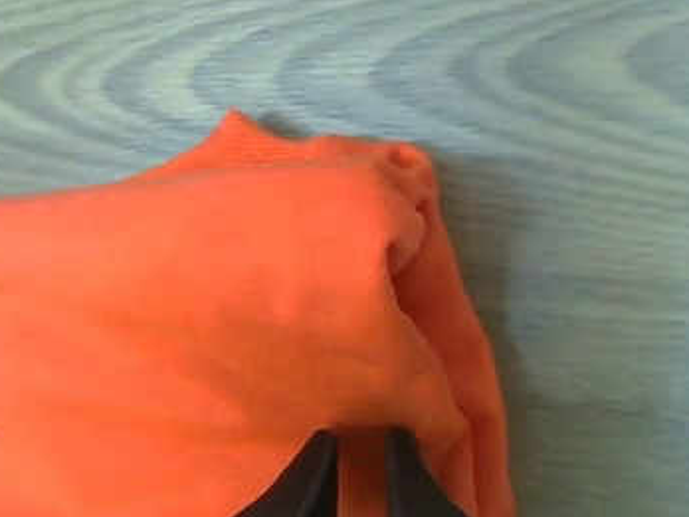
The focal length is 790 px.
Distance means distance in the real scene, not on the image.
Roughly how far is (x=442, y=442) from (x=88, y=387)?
75 mm

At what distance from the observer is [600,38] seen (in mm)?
140

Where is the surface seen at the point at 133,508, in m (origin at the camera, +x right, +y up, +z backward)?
(-0.045, -0.054, -0.165)

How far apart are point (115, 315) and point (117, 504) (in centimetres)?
4.4

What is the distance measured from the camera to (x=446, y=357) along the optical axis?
14.3 centimetres

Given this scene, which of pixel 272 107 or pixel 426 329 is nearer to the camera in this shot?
pixel 426 329

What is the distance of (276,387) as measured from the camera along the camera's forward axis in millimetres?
147

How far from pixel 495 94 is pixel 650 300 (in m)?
0.047

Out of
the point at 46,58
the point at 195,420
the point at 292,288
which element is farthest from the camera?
the point at 46,58

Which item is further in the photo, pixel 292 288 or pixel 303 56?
pixel 303 56

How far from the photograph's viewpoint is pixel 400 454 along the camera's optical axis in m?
0.128

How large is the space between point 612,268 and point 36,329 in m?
0.114

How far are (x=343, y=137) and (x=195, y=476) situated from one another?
0.075 meters

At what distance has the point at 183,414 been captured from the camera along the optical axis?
0.159m

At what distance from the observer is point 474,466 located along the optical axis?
144 millimetres

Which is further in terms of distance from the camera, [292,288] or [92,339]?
[92,339]

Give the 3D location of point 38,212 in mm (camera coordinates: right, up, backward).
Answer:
(-59, 8, -157)

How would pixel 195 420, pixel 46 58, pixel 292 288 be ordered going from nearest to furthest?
pixel 292 288
pixel 195 420
pixel 46 58

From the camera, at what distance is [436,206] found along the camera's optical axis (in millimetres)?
145

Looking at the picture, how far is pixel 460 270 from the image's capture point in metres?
0.151

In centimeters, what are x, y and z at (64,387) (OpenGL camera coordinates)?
(-5.9, -2.7, -16.5)

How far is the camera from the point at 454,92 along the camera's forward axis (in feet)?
0.493

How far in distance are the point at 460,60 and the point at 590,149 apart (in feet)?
0.097
